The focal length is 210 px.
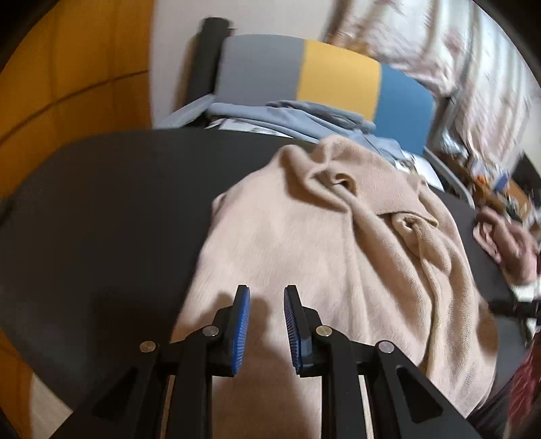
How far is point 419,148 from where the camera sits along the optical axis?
841 mm

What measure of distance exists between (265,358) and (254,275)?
0.064 m

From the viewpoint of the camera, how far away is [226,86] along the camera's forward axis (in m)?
0.780

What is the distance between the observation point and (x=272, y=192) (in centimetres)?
22.7

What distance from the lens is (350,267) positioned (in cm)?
17.6

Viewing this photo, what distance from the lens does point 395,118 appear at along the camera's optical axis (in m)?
0.773

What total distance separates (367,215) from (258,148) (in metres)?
0.272

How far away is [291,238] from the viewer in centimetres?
19.1

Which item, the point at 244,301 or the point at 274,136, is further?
the point at 274,136

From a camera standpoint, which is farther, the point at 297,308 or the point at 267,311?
the point at 267,311

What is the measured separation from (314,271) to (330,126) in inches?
29.78

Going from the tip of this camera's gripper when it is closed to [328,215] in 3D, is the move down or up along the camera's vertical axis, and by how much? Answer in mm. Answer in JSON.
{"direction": "up", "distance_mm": 56}

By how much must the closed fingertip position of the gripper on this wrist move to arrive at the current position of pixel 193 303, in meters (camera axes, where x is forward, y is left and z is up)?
(0.004, 0.051, -0.013)

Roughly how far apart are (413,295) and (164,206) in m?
0.305

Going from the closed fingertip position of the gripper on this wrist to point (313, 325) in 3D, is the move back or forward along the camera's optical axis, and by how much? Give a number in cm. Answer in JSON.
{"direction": "back", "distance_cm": 4.6}

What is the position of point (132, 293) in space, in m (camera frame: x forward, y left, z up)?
(0.165, 0.130, -0.056)

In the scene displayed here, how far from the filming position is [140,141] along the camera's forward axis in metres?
0.391

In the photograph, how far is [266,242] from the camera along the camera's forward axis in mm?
184

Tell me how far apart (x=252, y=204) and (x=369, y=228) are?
0.128 meters

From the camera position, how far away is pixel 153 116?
3.737 feet

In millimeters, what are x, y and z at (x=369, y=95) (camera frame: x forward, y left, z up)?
(731, -485, 660)

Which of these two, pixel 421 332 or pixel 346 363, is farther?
pixel 421 332

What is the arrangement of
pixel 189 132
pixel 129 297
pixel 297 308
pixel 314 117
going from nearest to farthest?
pixel 297 308
pixel 129 297
pixel 189 132
pixel 314 117

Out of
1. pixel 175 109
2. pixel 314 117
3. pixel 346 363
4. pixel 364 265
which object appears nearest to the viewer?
pixel 346 363

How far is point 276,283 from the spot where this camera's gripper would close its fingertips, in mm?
30

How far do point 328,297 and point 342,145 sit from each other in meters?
0.242

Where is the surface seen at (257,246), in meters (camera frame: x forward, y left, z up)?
(0.179, 0.007, -0.010)
